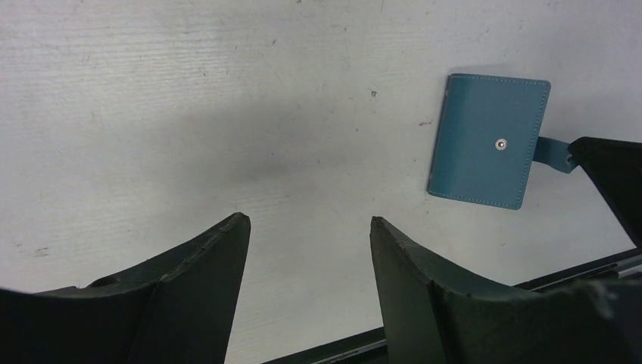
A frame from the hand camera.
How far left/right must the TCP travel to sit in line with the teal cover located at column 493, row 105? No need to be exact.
Right: 15 centimeters.
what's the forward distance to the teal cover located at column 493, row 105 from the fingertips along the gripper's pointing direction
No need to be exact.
About 14 centimeters.
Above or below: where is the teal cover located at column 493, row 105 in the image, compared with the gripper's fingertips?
Above.
